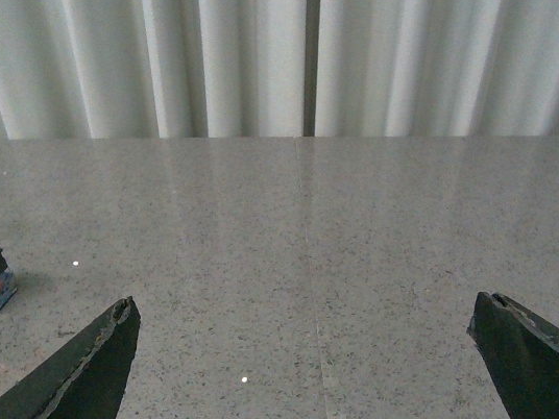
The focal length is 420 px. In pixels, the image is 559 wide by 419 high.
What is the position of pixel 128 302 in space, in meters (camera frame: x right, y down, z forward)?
(-0.035, 0.022, 0.095)

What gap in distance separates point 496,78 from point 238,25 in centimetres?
42.4

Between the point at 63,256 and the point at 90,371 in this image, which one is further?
the point at 63,256

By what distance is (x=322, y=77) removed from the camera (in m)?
0.66

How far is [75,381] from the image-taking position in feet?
0.23

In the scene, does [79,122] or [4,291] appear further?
[79,122]

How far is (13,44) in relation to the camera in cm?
62.8

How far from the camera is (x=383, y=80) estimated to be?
2.216 ft

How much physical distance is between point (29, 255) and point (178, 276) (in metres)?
0.15

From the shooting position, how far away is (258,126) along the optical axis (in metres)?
0.72

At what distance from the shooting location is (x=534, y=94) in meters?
0.69

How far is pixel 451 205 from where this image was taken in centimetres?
48.7

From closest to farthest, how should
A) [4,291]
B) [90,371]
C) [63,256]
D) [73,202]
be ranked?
[90,371]
[4,291]
[63,256]
[73,202]

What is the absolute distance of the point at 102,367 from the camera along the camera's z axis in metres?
0.08

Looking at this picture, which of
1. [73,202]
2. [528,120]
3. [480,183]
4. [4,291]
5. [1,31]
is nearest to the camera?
[4,291]

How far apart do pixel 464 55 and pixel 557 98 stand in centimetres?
16.9

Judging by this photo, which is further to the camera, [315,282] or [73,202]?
[73,202]

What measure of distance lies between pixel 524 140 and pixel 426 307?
48.3 centimetres

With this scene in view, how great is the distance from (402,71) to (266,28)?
21.9 cm

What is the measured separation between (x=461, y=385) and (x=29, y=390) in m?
0.28

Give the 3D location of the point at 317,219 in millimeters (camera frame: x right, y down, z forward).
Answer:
(41, 11, 455)

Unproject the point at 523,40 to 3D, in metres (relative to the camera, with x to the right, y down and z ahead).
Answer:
(0.374, -0.261, 0.655)

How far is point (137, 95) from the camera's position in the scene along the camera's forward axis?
70.3 centimetres
